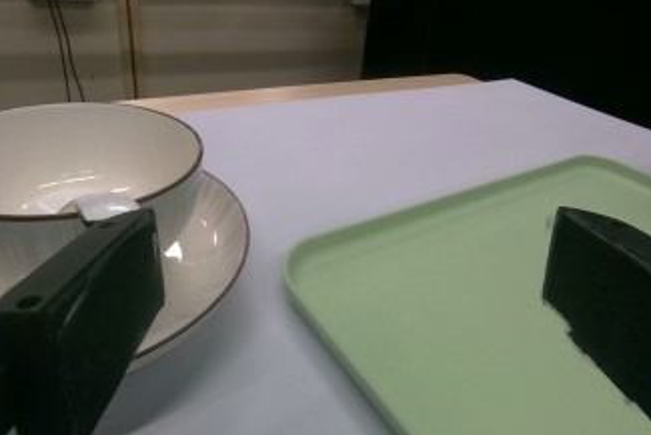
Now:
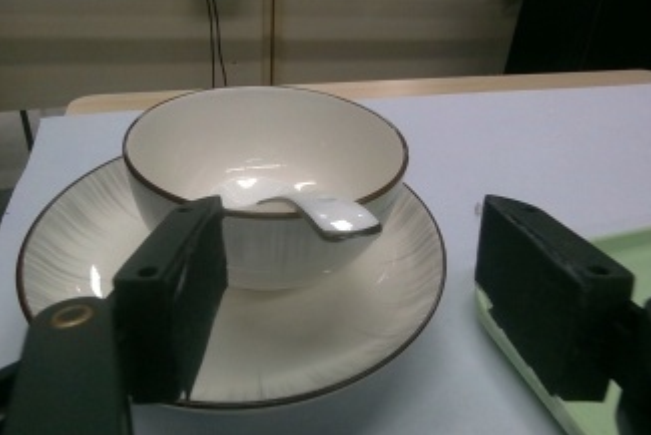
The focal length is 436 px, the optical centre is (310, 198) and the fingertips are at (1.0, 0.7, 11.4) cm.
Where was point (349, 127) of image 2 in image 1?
[159, 134]
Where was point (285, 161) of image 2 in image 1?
[102, 171]
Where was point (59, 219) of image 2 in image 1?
out of view
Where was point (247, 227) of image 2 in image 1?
[36, 230]
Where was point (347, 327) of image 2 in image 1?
[165, 313]
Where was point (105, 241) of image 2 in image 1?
out of view
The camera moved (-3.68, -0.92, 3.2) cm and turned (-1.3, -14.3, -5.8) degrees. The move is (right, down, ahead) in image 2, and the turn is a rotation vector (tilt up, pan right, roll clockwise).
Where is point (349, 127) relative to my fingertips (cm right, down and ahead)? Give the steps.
Same point in image 1: (159, 134)
Lens distortion: small
With the camera's turn undone = (159, 134) rotated by (1.3, 14.3, 5.8) degrees = (280, 118)
Parallax in x = 280 − 349 = -69 px
Pixels from centre = 280 − 310 = -30 px
Depth = (focal length × move right − pixels from centre × move ahead) / parallax = (436 × (-3.68) − (-30) × 3.2) / (-69) = (-1604.48 − (-96)) / (-69) = -1508.48 / (-69) = 21.9 cm
Right of the camera = (x − centre x) × depth / focal length = (349 − 310) × 21.9 / 436 = 2.0 cm
Down from the camera = (y − centre y) × depth / focal length = (127 − 198) × 21.9 / 436 = -3.6 cm
From the fingertips = (right, down, depth) − fingertips = (2.0, -3.6, 21.9) − (1.0, 0.7, 11.4) = (1.0, -4.3, 10.5) cm
Would closing now pinch that exact spot? no
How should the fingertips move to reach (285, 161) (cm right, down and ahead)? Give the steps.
Same point in image 1: (102, 171)
Lens distortion: small
With the camera's turn undone = (102, 171) rotated by (1.3, 14.3, 5.8) degrees = (227, 150)
Parallax in x = 227 − 285 = -58 px
Pixels from centre = 227 − 310 = -83 px
Depth = (focal length × move right − pixels from centre × move ahead) / parallax = (436 × (-3.68) − (-83) × 3.2) / (-58) = (-1604.48 − (-265.6)) / (-58) = -1338.88 / (-58) = 23.1 cm
Right of the camera = (x − centre x) × depth / focal length = (285 − 310) × 23.1 / 436 = -1.3 cm
Down from the camera = (y − centre y) × depth / focal length = (161 − 198) × 23.1 / 436 = -2.0 cm
From the fingertips = (right, down, depth) − fingertips = (-1.3, -2.0, 23.1) − (1.0, 0.7, 11.4) = (-2.3, -2.7, 11.7) cm
Would closing now pinch that exact spot? no
